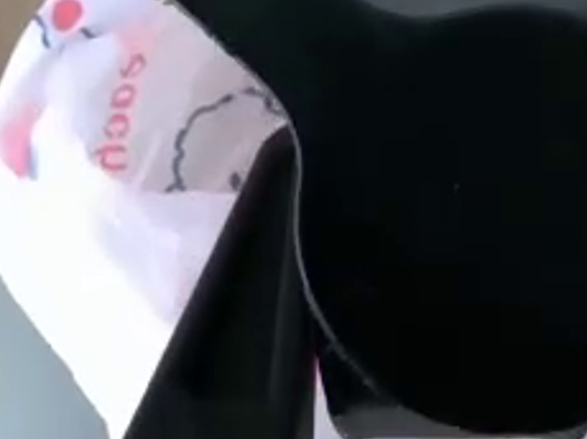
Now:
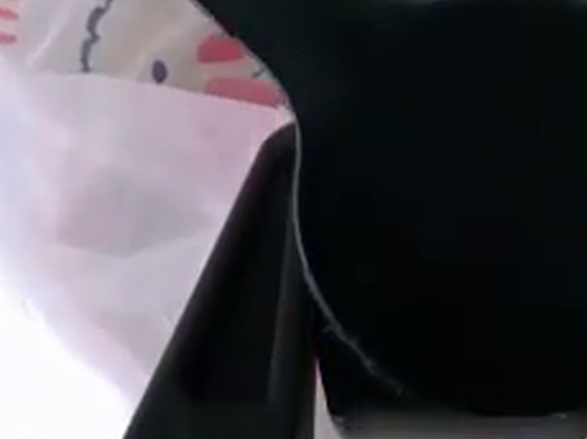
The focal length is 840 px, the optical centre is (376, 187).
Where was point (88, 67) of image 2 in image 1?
[180, 179]
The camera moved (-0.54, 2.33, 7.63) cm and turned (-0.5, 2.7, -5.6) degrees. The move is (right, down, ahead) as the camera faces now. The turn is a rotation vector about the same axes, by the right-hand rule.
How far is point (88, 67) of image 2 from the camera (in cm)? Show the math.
Same point in image 1: (180, 179)
Lens distortion: small
Without the rotation = (180, 179) rotated by (0.5, -2.7, 5.6) degrees = (140, 150)
Parallax in y = 150 − 67 = 83 px
Pixels from centre = 150 − 187 = -37 px
Depth = (focal length × move down − pixels from centre × move ahead) / parallax = (840 × 2.33 − (-37) × 7.63) / 83 = (1957.2 − (-282.31)) / 83 = 2239.51 / 83 = 27.0 cm
